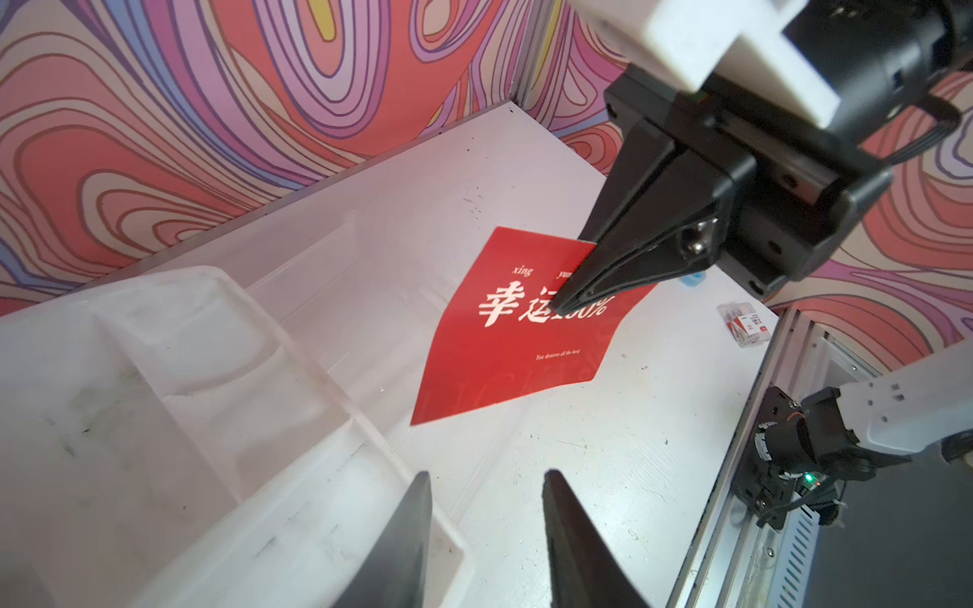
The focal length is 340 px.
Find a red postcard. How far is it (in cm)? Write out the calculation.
Pixel: (508, 349)
Edges: (475, 409), (584, 242)
Apparent size = sqrt((584 - 475)^2 + (409 - 242)^2) = 199 px
Actual size ≈ 9.9 cm
Distance from the camera = focal length * actual size / apparent size = 340 * 9.9 / 199 = 16.9 cm
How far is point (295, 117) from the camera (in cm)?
49.3
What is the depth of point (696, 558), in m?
0.411
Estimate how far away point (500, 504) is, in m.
0.390
